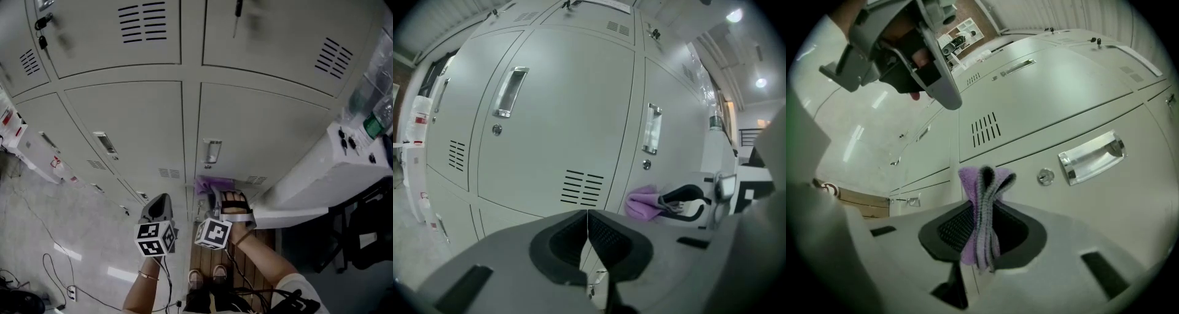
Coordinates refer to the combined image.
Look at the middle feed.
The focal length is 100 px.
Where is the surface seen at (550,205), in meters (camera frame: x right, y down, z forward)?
(-0.067, 0.084, 0.159)

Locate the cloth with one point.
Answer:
(646, 202)

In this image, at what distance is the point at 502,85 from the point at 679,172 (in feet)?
1.445

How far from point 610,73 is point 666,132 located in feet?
0.575

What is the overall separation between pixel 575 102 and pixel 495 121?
146 mm

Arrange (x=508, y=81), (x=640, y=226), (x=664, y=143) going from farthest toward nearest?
(x=664, y=143) > (x=508, y=81) > (x=640, y=226)

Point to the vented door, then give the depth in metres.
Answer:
(563, 127), 0.157 metres

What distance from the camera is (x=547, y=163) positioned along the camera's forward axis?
155 millimetres

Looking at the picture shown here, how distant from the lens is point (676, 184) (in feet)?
0.700

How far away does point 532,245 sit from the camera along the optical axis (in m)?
0.038

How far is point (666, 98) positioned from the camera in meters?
0.194

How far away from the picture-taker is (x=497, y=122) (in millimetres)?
134

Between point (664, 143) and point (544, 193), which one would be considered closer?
point (544, 193)

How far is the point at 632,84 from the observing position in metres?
0.176

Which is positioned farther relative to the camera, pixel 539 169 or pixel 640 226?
pixel 539 169

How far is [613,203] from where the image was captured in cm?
18.0

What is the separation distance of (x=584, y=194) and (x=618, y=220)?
0.096 metres

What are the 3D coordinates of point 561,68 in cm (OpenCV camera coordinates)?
(-4.9, -16.6, 14.9)

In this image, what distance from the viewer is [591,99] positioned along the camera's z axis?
0.532 feet
